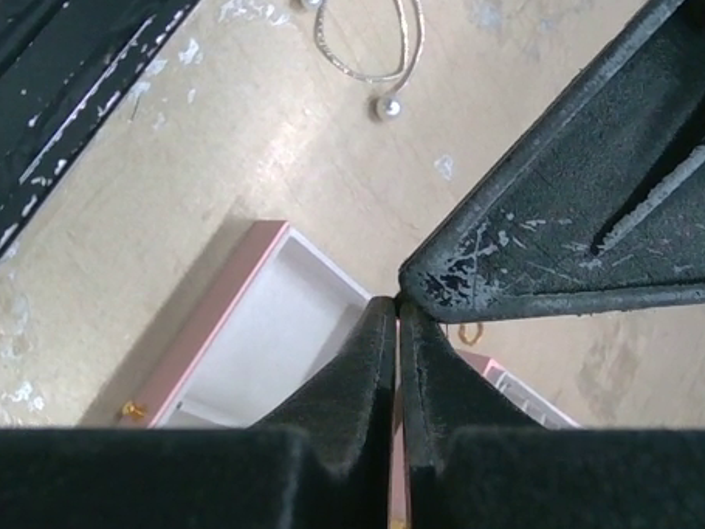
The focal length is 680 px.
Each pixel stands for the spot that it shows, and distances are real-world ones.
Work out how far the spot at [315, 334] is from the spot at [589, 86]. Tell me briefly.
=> Around 27.7 centimeters.
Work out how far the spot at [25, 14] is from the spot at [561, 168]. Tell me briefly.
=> Around 24.7 centimeters.
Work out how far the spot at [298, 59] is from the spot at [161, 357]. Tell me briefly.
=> Around 16.8 centimeters.
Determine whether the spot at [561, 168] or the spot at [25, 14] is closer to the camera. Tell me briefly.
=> Going with the spot at [561, 168].
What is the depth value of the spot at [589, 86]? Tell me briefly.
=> That's 11.4 centimeters.
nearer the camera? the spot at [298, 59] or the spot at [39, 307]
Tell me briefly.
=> The spot at [39, 307] is closer to the camera.
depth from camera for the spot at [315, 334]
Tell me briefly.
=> The depth is 37.5 centimeters.
